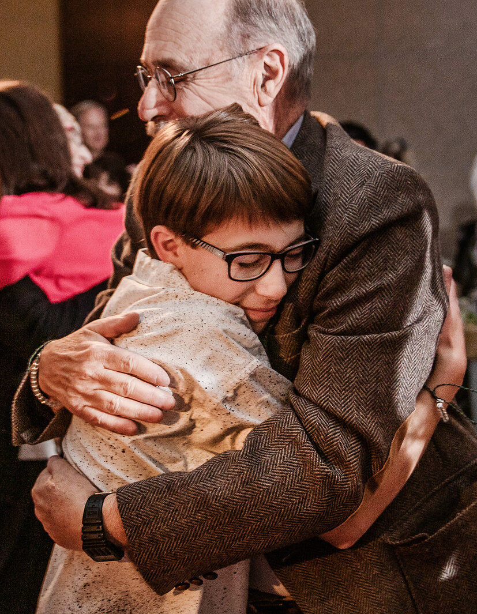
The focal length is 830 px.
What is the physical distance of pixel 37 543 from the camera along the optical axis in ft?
7.18

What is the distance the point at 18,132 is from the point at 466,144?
16.6 feet

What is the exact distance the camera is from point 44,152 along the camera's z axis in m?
2.29

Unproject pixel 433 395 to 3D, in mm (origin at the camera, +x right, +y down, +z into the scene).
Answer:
(265, 121, 1118)

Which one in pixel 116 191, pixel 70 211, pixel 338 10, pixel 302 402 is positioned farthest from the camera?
pixel 338 10

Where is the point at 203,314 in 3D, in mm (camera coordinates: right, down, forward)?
(-43, 9, 1009)

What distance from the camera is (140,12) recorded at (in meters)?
7.18

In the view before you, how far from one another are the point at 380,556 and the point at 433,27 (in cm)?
621

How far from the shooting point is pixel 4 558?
7.06 feet

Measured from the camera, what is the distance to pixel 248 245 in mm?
1033

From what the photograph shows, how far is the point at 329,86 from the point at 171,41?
593cm

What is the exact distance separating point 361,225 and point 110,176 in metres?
3.78

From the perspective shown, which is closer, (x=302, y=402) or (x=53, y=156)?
(x=302, y=402)

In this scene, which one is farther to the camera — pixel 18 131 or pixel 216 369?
pixel 18 131

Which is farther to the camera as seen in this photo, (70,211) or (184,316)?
(70,211)

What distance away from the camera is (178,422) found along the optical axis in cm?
102

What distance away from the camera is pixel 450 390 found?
45.2 inches

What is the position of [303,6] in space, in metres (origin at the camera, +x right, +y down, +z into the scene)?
(0.10, -0.47, 1.33)

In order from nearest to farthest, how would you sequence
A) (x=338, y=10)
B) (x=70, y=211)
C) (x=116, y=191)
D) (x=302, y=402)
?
1. (x=302, y=402)
2. (x=70, y=211)
3. (x=116, y=191)
4. (x=338, y=10)

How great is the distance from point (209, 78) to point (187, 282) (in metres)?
0.34

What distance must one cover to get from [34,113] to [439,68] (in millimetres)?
5028

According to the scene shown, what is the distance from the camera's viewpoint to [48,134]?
2.30 metres

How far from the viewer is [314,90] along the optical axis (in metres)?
6.82
